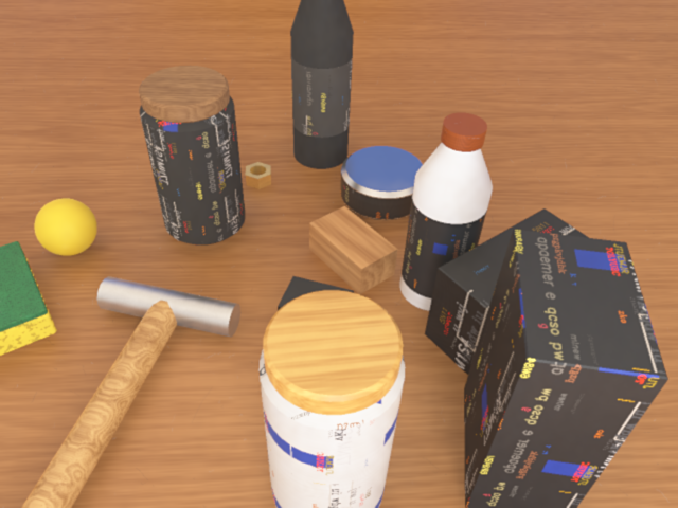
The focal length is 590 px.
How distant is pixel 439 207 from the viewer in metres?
0.424

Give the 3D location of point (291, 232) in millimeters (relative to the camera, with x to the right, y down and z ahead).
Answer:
(-45, -21, 563)

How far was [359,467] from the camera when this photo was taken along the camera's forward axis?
0.984 feet

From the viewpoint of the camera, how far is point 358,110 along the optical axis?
729 millimetres

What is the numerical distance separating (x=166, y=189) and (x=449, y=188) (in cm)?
23.9

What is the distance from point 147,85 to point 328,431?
0.325 metres

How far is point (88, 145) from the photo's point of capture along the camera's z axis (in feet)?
2.156

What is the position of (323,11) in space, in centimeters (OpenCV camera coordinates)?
(-1.4, -21.7, 53.1)

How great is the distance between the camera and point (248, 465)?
0.394 meters

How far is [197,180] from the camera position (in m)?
0.489

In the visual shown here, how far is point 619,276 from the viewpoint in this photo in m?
0.307

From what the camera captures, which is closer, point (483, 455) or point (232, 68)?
point (483, 455)

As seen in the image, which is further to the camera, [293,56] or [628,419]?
[293,56]

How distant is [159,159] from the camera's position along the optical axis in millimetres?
482

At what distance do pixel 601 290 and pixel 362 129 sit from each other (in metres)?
0.443

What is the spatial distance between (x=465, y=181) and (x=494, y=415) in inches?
6.51

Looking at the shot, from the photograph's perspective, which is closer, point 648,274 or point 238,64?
point 648,274
